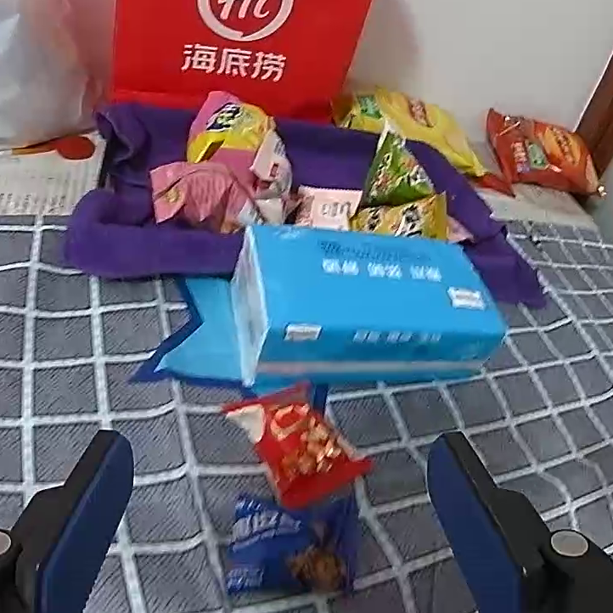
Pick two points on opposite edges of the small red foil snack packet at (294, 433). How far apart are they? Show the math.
True size ≈ 5.9 cm
Edge pixels: (270, 394), (331, 492)
Size in pixels = √((331 - 270)² + (492 - 394)²) = 115 px
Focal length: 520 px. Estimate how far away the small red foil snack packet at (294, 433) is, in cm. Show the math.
Distance = focal length · true size / size in pixels = 520 · 5.9 / 115 = 26.7 cm
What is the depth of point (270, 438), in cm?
25.8
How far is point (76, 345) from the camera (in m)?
0.29
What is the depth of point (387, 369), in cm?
30.8
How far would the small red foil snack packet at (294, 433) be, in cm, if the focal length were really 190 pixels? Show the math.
Distance = focal length · true size / size in pixels = 190 · 5.9 / 115 = 9.7 cm
